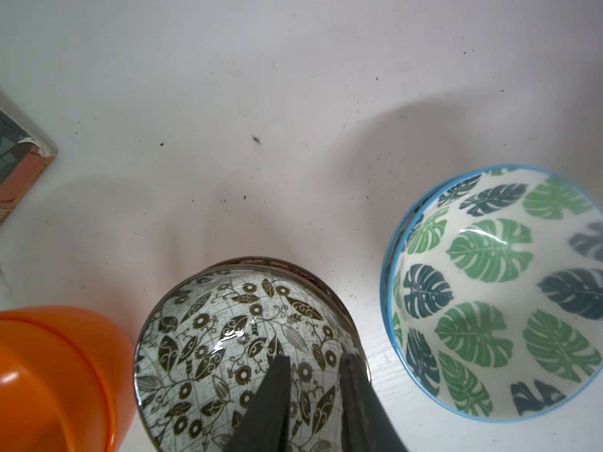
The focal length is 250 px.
| straight-line distance point (453, 434) to the top black-white bowl seen at (234, 341) (inches) | 7 |
| point (474, 91) depth beyond point (456, 192) (inches) | 2 |
| point (453, 434) camera distance (inches) | 8 |
| distant one of the top black-white bowl seen at (234, 341), point (574, 215) | top black-white bowl seen at (234, 341) |
| lens-to-point (146, 120) distance (inches) | 8 |
| straight-line distance point (162, 88) to point (474, 91) (inches) | 9 |
| sensor-to-point (162, 88) distance (inches) | 8 |
